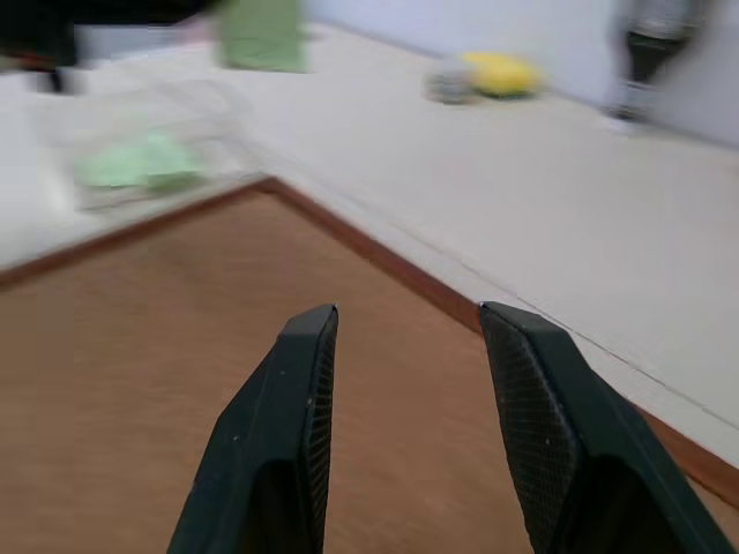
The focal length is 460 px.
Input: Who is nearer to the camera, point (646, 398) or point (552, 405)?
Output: point (552, 405)
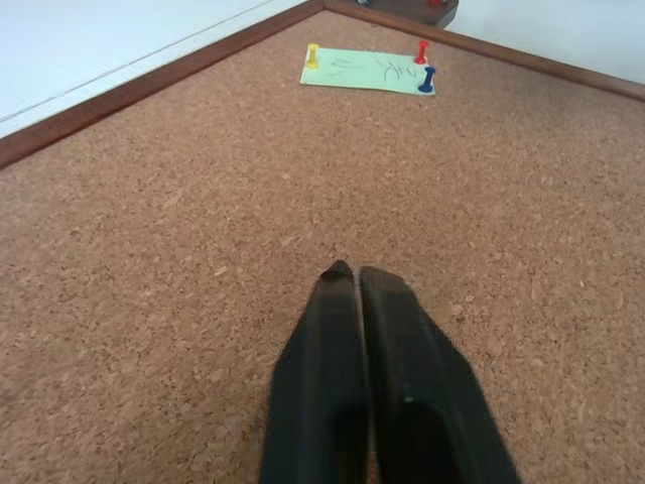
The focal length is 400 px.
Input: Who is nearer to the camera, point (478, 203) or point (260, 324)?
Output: point (260, 324)
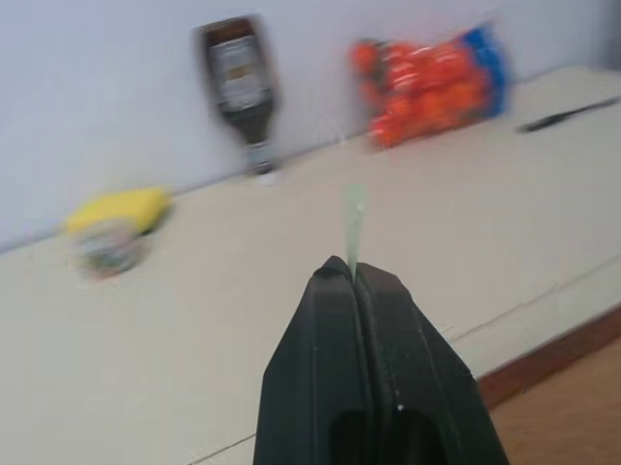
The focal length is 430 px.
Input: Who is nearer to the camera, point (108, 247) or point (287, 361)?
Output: point (287, 361)
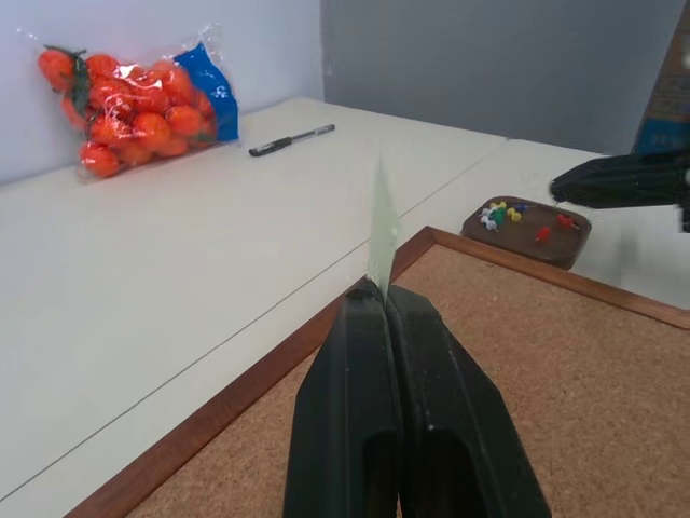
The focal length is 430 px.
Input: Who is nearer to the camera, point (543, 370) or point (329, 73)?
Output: point (543, 370)
